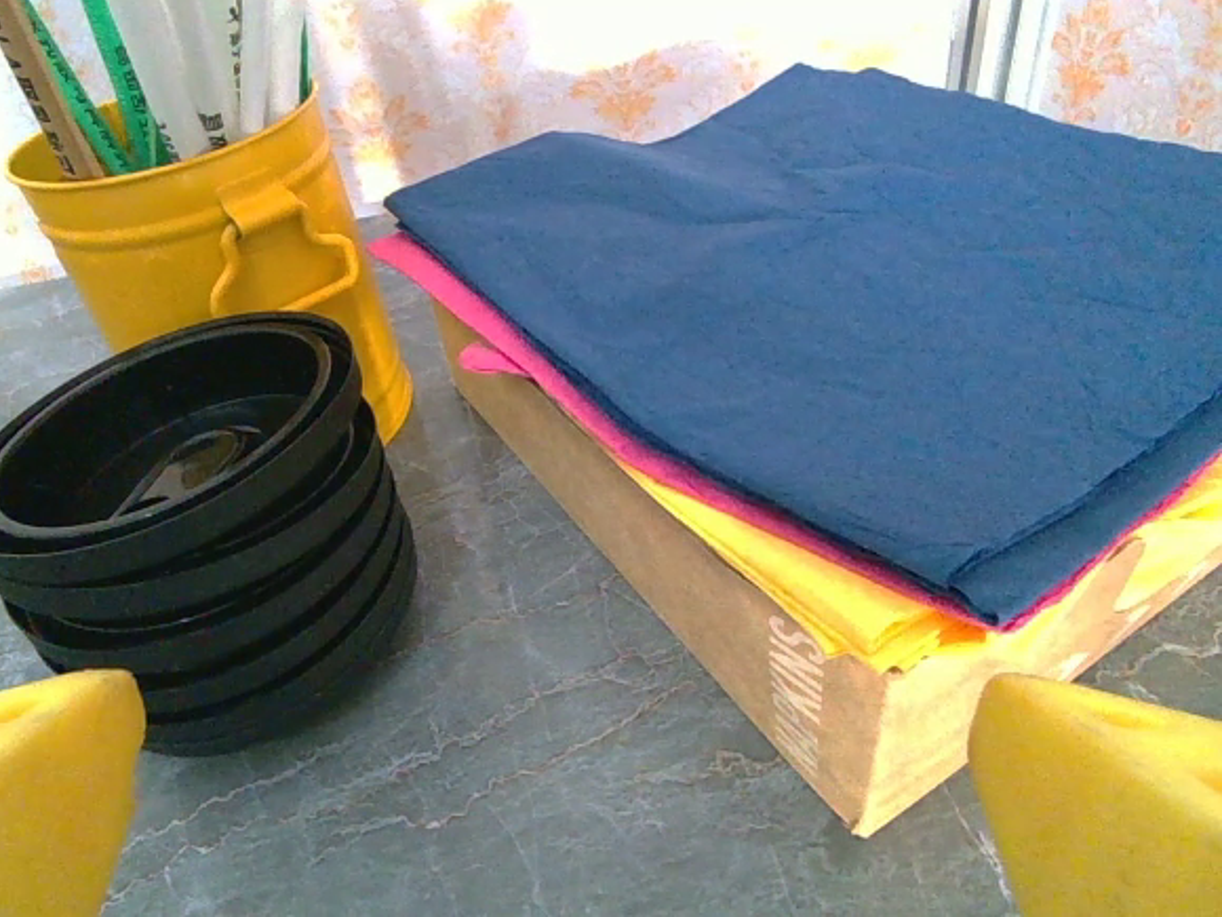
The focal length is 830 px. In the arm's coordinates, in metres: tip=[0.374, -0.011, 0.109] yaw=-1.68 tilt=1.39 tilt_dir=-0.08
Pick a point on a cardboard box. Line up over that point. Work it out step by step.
Cardboard box: at (717, 625)
Spot straight below the gripper: (592, 829)
Offset right in the picture ≈ 0.024 m
Offset up in the picture ≈ 0.061 m
Picture right, in the arm's axes = (cos(yaw), sin(yaw)) = (cos(-1.68), sin(-1.68)) = (-0.109, -0.994)
Picture up, in the arm's axes = (-sin(yaw), cos(yaw)) = (0.994, -0.109)
Move = offset right × picture right + offset up × picture up = 0.024 × (-0.109, -0.994) + 0.061 × (0.994, -0.109) = (0.058, -0.031) m
Goal = tip + move = (0.374, -0.011) + (0.058, -0.031) = (0.432, -0.042) m
Distance to move = √(0.058² + (-0.031)²) = 0.066 m
Already lined up (within 0.02 m)? 0.066 ≥ 0.02, so no
